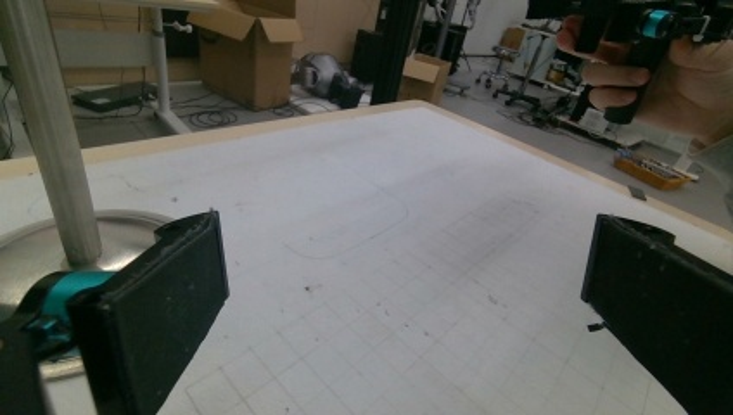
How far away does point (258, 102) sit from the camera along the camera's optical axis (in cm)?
221.3

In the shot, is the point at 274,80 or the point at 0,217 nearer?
the point at 0,217

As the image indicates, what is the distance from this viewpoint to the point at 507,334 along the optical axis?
0.890 feet

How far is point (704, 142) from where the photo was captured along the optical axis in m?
0.327

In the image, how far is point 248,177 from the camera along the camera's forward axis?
1.272 ft

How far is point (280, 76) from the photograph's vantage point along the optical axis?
224.4 cm

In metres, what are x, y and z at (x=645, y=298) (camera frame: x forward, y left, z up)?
(0.069, -0.051, -0.017)

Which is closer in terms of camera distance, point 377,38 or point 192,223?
point 192,223

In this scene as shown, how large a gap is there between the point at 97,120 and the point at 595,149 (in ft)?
11.003

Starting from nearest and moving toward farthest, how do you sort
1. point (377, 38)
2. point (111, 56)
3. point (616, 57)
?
point (616, 57) < point (111, 56) < point (377, 38)

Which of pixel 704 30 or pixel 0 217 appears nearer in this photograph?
pixel 704 30

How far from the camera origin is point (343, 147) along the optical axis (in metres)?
0.501

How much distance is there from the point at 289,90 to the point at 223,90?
40.2 centimetres

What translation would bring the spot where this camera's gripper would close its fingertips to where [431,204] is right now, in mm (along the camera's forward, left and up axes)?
(299, -61, 10)

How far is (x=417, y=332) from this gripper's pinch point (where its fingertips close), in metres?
0.166

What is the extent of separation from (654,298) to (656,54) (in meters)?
0.335

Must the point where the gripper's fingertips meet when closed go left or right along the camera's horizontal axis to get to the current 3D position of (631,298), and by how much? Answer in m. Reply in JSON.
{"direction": "right", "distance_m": 0.041}

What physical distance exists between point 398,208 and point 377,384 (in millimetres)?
205

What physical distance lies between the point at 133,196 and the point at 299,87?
244.8cm

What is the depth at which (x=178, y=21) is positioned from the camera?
2.103m

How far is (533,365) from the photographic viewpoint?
0.252m

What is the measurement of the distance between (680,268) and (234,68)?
2422 mm

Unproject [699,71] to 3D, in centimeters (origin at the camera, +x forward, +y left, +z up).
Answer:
(29.4, -26.2, 10.7)

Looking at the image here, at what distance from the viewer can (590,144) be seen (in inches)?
121.99

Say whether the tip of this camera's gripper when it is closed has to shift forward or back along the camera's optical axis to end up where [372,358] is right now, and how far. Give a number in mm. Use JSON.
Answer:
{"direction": "forward", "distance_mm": 119}

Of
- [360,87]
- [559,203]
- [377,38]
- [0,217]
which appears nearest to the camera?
[0,217]

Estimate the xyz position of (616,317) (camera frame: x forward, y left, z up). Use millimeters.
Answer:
(76, -51, -22)
